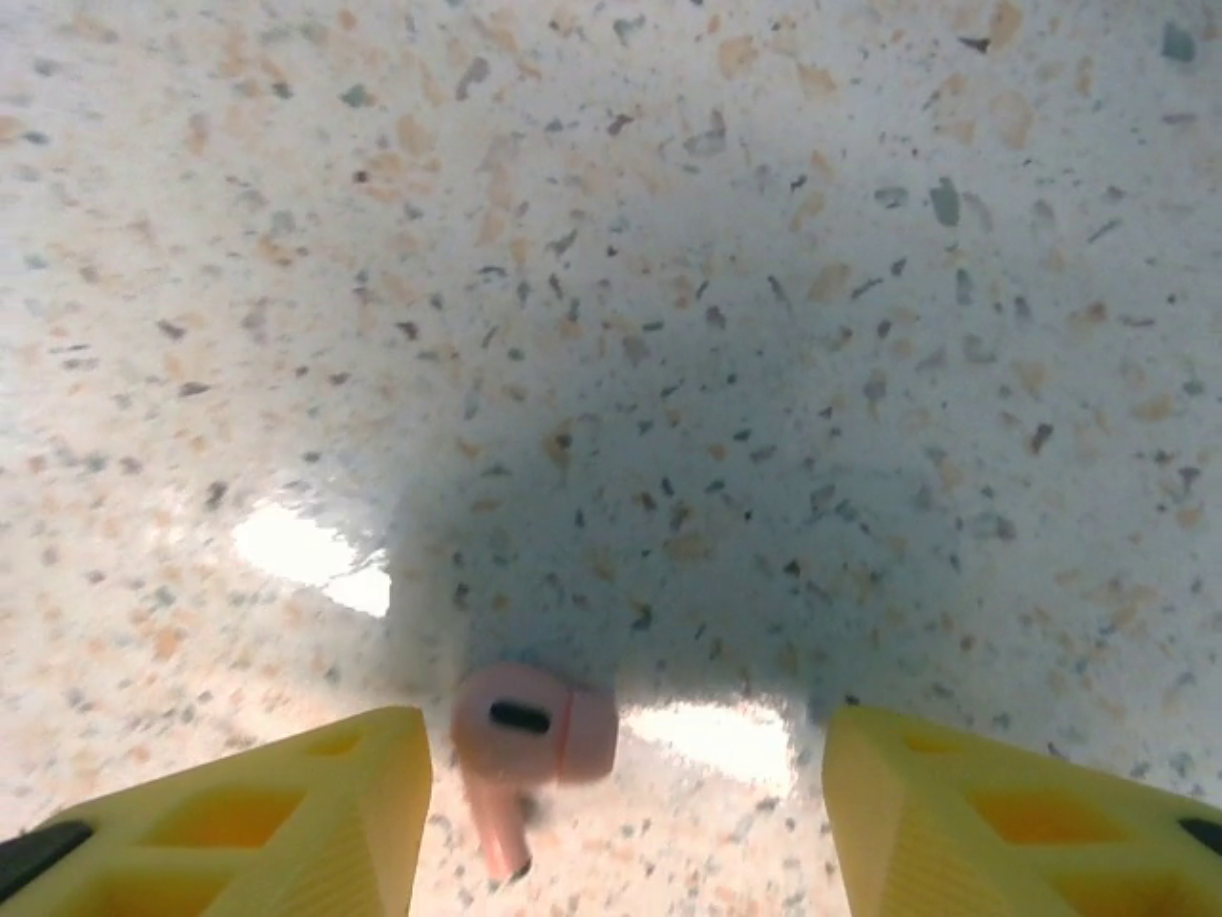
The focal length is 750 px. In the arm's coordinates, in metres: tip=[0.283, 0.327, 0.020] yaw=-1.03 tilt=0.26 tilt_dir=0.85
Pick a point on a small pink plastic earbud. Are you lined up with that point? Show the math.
Small pink plastic earbud: at (531, 734)
Spot straight below the gripper: (628, 712)
Error right in the image ~ -0.013 m
Error up in the image ~ -0.002 m
Image right, in the arm's axes = (cos(yaw), sin(yaw)) = (cos(-1.03), sin(-1.03)) = (0.515, -0.857)
Image up, in the arm's axes = (-sin(yaw), cos(yaw)) = (0.857, 0.515)
Move = error right * image right + error up * image up = -0.013 * (0.515, -0.857) + (-0.002) * (0.857, 0.515) = (-0.008, 0.010) m
Target = tip + move = (0.283, 0.327) + (-0.008, 0.010) = (0.275, 0.337) m
Length of the move = sqrt((-0.008)**2 + 0.010**2) = 0.013 m
Lined up (within 0.02 m)? 0.013 < 0.02, so yes
